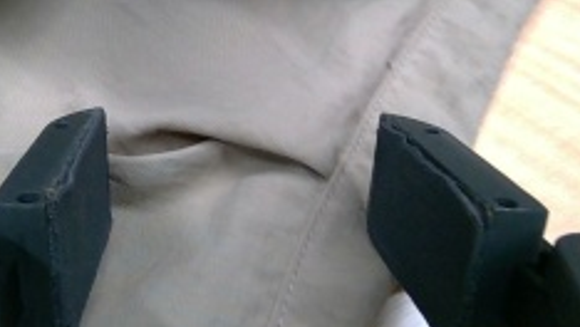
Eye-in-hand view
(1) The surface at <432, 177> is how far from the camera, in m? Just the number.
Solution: 0.081
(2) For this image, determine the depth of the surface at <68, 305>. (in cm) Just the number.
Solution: 7.0
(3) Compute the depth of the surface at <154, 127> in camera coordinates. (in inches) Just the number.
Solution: 4.0
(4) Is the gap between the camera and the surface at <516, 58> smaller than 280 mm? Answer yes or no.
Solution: yes
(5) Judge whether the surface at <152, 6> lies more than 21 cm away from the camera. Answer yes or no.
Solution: no
